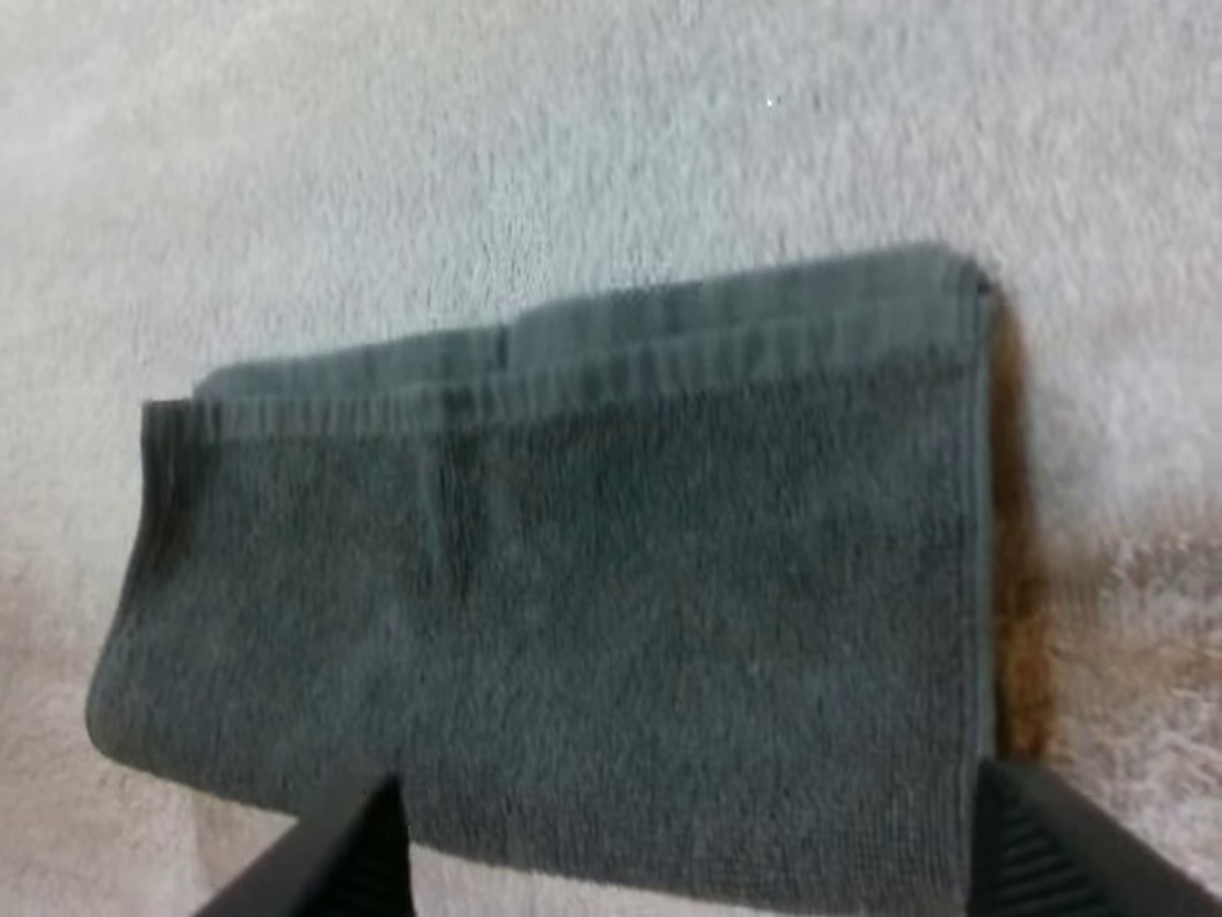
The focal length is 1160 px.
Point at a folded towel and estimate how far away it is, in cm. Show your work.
Position in the image: (575, 575)
Opposite edges: (538, 870), (541, 309)
Span in the image = √((541 - 538)² + (870 - 309)²) = 561 px
Physical span ≈ 14.6 cm
Distance = focal length · physical span / span in the image = 1160 · 14.6 / 561 = 30.2 cm
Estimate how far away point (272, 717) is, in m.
0.353
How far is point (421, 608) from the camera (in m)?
0.326
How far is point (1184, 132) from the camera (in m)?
0.227
